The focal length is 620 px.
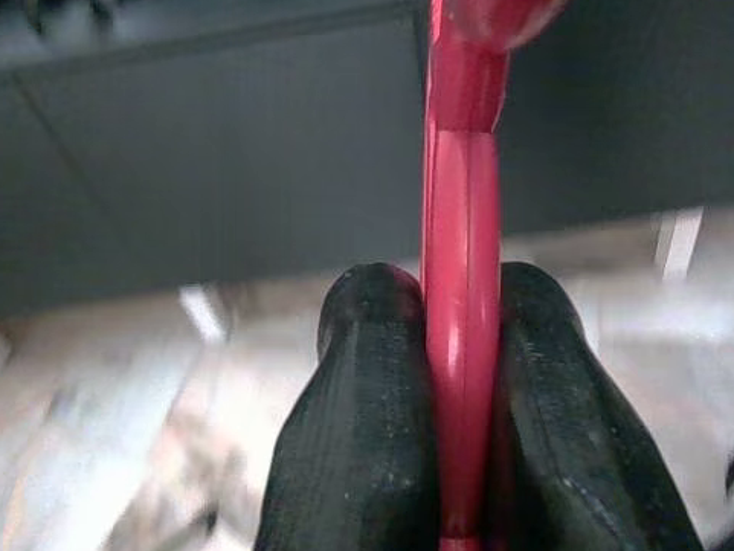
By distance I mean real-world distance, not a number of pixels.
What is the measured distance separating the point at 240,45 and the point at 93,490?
2.246 ft

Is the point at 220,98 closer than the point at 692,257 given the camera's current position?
Yes

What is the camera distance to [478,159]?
76mm

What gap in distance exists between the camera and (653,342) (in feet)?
2.951

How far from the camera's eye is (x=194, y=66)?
1.846ft

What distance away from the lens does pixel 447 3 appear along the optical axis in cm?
6.5

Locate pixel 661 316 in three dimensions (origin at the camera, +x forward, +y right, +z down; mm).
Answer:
(927, 449, 62)

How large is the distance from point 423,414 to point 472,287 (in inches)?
0.66

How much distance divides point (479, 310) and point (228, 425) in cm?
92.3

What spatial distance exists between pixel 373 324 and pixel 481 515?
0.026 m

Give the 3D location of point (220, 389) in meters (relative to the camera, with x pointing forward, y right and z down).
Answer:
(0.987, -0.229, 0.177)

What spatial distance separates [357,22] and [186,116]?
0.638 feet

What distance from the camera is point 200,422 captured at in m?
0.955

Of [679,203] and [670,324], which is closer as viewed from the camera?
[679,203]

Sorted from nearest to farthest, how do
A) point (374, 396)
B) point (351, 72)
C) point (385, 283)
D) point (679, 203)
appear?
1. point (374, 396)
2. point (385, 283)
3. point (351, 72)
4. point (679, 203)

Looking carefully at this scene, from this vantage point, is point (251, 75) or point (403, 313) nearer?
point (403, 313)

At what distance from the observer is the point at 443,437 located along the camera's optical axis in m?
0.072

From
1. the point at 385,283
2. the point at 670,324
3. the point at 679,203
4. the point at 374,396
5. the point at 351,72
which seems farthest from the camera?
the point at 670,324

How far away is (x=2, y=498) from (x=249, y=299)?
1.516 feet

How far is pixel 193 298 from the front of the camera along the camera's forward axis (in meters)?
0.963

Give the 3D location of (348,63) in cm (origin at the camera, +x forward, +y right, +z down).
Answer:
(56.1, -1.7, -19.5)

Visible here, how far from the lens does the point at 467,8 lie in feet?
0.210

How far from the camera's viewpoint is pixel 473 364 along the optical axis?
0.072 m
